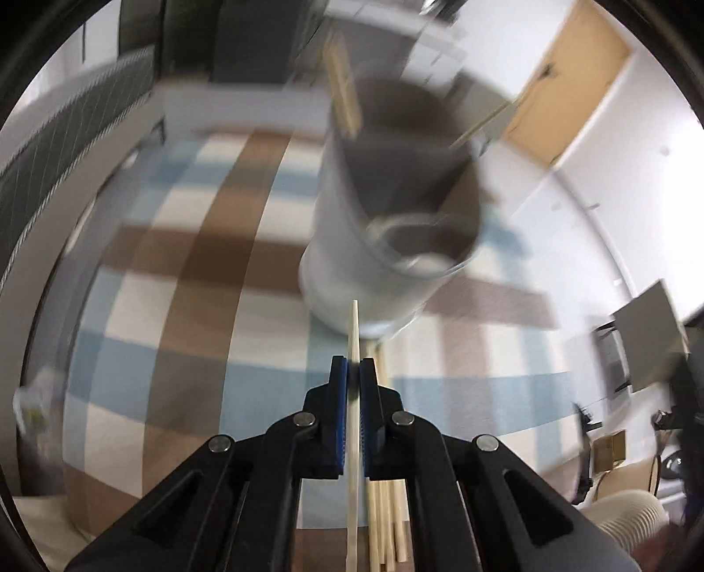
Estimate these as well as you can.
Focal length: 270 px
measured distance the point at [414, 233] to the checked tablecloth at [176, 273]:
207 mm
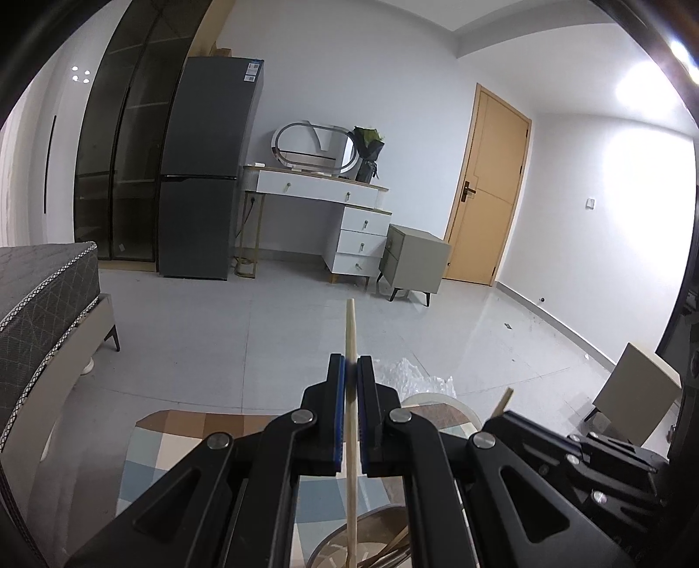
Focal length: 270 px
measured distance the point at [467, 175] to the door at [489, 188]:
351 mm
